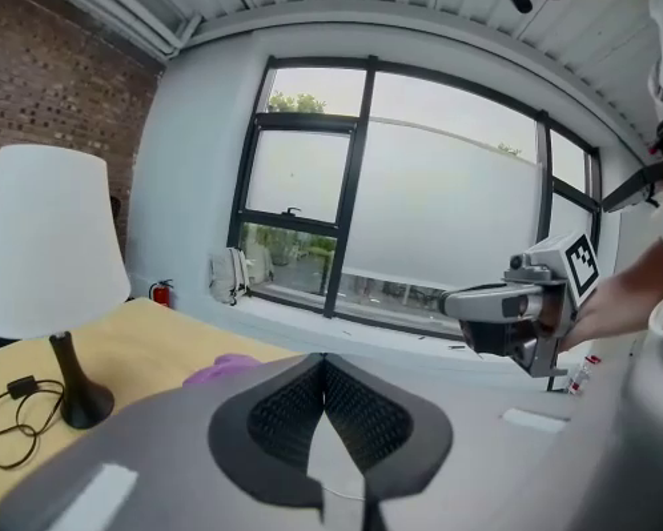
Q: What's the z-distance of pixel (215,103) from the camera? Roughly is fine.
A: 115 centimeters
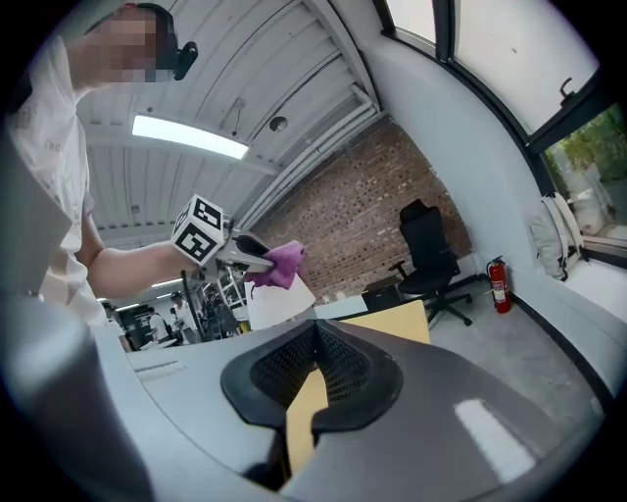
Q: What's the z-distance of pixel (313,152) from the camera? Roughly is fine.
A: 194 centimeters
